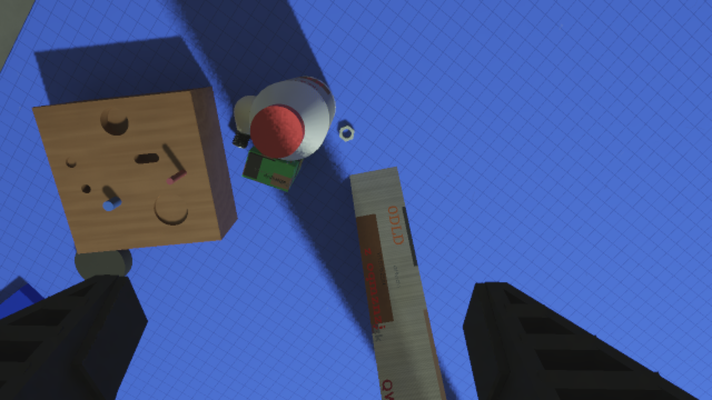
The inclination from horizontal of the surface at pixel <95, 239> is 0°.
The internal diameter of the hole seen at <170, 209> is 3 cm.
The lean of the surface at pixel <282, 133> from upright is 90°.
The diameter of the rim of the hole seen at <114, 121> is 2 cm.
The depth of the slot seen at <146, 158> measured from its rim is 1 cm.
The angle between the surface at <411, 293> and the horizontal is 48°.
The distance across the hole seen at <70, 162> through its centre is 1 cm.
